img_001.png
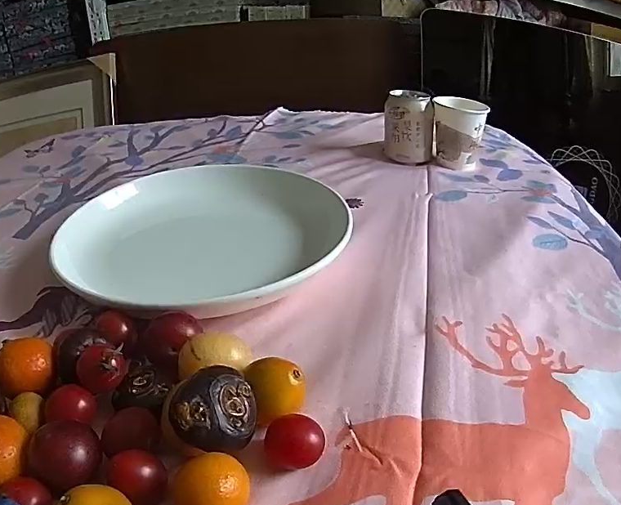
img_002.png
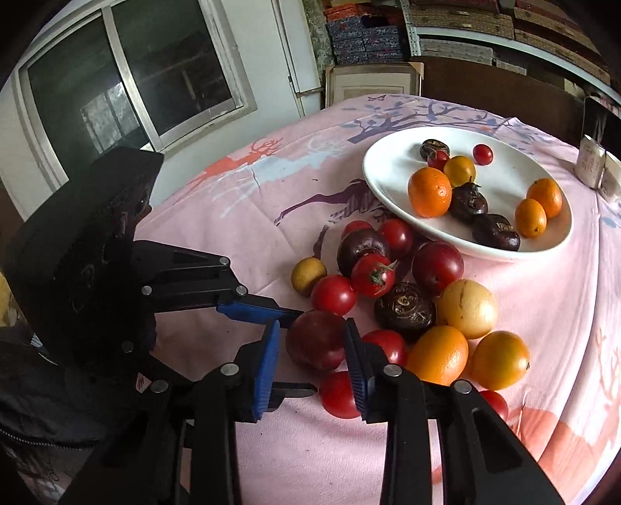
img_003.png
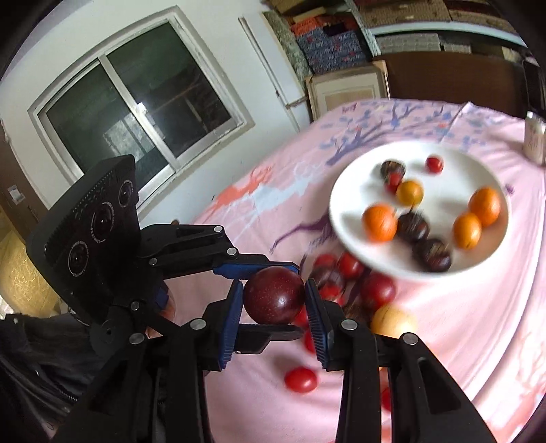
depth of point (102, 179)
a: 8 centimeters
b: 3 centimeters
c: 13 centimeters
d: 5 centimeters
a
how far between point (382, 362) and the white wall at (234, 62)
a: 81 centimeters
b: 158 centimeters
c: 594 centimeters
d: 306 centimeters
b
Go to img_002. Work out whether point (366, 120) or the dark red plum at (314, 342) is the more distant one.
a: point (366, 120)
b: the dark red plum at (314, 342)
a
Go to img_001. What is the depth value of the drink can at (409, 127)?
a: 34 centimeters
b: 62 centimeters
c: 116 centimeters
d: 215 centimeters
b
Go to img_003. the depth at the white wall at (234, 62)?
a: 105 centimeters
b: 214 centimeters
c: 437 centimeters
a
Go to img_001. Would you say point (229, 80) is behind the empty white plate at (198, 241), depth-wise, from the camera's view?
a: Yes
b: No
a
